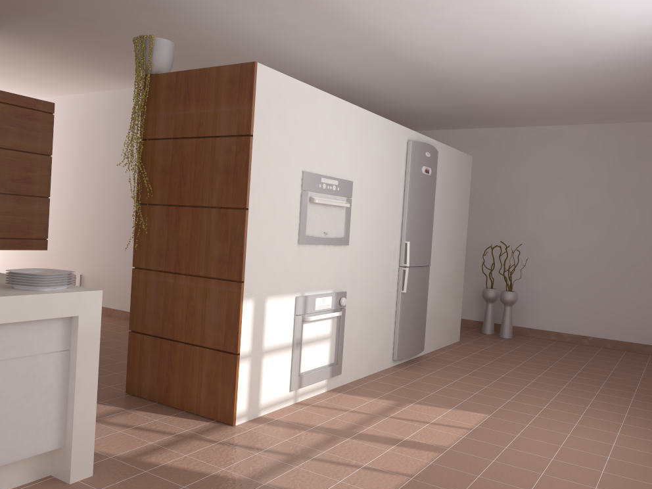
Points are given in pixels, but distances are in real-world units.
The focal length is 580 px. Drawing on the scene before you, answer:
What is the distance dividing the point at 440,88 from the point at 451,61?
857 mm

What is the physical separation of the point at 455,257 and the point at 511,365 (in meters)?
1.29

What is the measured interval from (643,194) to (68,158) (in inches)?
256

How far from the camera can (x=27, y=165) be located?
4.58 metres

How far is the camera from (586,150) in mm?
6629

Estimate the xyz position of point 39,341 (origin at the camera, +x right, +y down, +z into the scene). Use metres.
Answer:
(-1.12, 0.38, 2.29)

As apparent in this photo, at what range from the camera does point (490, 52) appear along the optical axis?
432cm

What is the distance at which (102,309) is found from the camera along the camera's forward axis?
255 inches

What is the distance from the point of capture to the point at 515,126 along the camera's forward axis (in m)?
7.02

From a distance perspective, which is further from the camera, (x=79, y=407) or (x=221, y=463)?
(x=221, y=463)

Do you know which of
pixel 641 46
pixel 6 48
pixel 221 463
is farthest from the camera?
pixel 6 48

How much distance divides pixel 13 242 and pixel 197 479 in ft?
9.60

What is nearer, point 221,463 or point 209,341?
point 221,463

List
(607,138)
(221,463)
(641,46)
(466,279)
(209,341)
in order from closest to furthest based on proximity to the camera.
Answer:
(221,463) < (209,341) < (641,46) < (607,138) < (466,279)

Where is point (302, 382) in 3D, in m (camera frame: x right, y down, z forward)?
(-0.15, 0.88, 3.72)

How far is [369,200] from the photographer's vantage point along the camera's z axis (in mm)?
4367

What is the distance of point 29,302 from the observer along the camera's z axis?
220 centimetres

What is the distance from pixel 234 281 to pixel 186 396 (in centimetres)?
77

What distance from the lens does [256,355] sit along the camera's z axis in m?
3.34

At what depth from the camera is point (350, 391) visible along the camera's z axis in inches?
160

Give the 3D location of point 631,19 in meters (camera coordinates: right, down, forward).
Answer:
(1.84, -1.36, 3.52)

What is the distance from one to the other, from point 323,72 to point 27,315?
3.63 meters

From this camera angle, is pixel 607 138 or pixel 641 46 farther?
pixel 607 138
